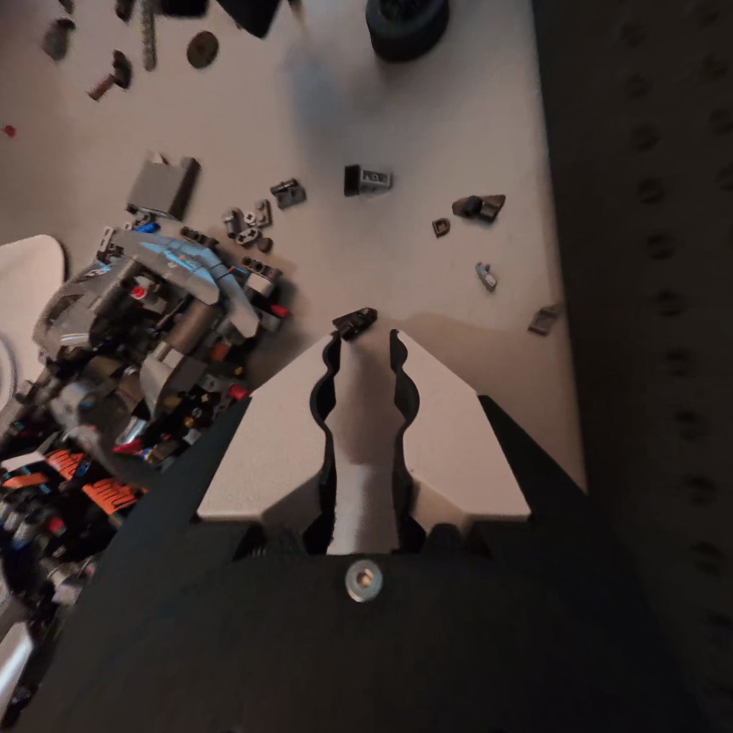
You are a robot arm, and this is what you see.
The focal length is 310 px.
<question>Which one's further back, the point at (x=149, y=517) or the point at (x=195, y=315)?</question>
<answer>point at (x=195, y=315)</answer>
<question>Depth comparison between the point at (x=575, y=125) and the black tyre at (x=406, y=28): which is farther?</question>
<answer>black tyre at (x=406, y=28)</answer>
<question>How far is the point at (x=586, y=29) from me, looking through this camera? (in meters) Leave out the unit.</question>
<answer>0.127</answer>
